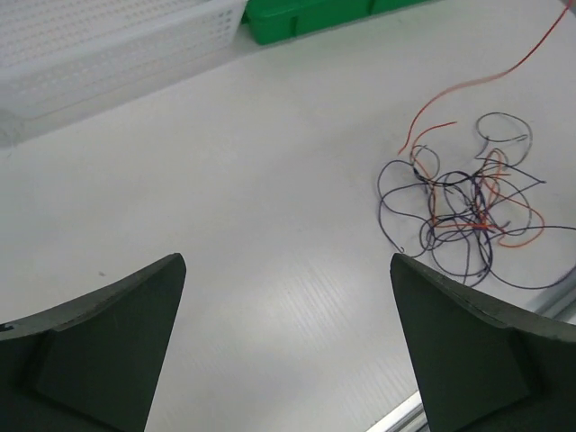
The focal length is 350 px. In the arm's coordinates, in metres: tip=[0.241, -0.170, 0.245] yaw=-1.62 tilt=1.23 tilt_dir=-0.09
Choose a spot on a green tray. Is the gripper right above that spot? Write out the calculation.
Green tray: pixel (274, 20)
Going straight down, the gripper lands at: (267, 312)
Error right in the picture: about 0.001 m
Error up in the picture: about 0.346 m
Picture right, in the arm's axes = (cos(yaw), sin(yaw)) = (cos(-1.62), sin(-1.62)) = (-0.049, -0.999)
Picture up, in the arm's axes = (-sin(yaw), cos(yaw)) = (0.999, -0.049)
Move = error right * picture right + error up * picture up = 0.001 * (-0.049, -0.999) + 0.346 * (0.999, -0.049) = (0.346, -0.018) m
New position = tip + move = (0.241, -0.170) + (0.346, -0.018) = (0.587, -0.188) m
Distance to move = sqrt(0.346^2 + (-0.018)^2) = 0.346 m
Lined up (within 0.02 m)? 0.346 >= 0.02, so no
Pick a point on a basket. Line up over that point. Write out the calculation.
Basket: pixel (68, 51)
Going straight down, the gripper lands at: (267, 312)
Error right in the picture: about -0.191 m
Error up in the picture: about 0.222 m
Picture right, in the arm's axes = (cos(yaw), sin(yaw)) = (cos(-1.62), sin(-1.62)) = (-0.049, -0.999)
Picture up, in the arm's axes = (-sin(yaw), cos(yaw)) = (0.999, -0.049)
Move = error right * picture right + error up * picture up = -0.191 * (-0.049, -0.999) + 0.222 * (0.999, -0.049) = (0.231, 0.180) m
New position = tip + move = (0.241, -0.170) + (0.231, 0.180) = (0.472, 0.010) m
Distance to move = sqrt(0.231^2 + 0.180^2) = 0.293 m
Lined up to begin with (within 0.02 m)? 0.293 >= 0.02, so no
